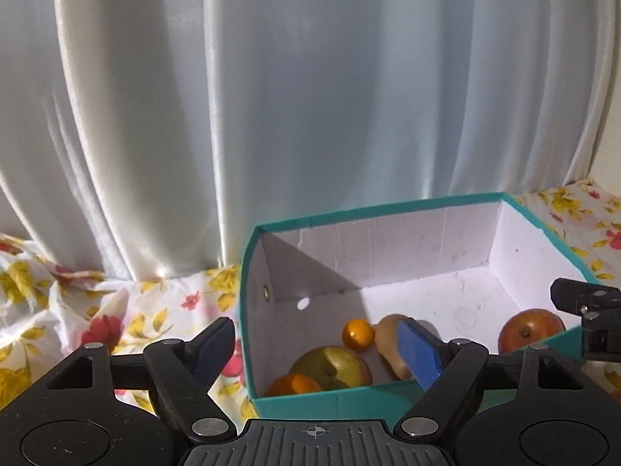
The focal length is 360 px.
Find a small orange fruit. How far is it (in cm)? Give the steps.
Pixel: (357, 332)
Endpoints: (341, 335), (374, 335)
Span in pixels = 374 - 341 = 33 px
Physical span ≈ 3.2 cm
Distance from the camera = focal length · physical span / span in pixels = 360 · 3.2 / 33 = 34.9 cm
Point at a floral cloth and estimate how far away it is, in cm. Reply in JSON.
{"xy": [29, 295], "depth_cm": 34.9}
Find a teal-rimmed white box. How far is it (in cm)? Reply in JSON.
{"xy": [409, 208], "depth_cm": 36.7}
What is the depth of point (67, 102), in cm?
32.1
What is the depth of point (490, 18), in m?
0.37
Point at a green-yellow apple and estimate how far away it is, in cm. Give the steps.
Pixel: (335, 364)
Endpoints: (289, 373), (366, 363)
Span in pixels = √((366 - 289)² + (373 - 363)²) = 78 px
Physical span ≈ 6.1 cm
Distance from the camera = focal length · physical span / span in pixels = 360 · 6.1 / 78 = 28.2 cm
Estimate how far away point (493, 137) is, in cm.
48.1
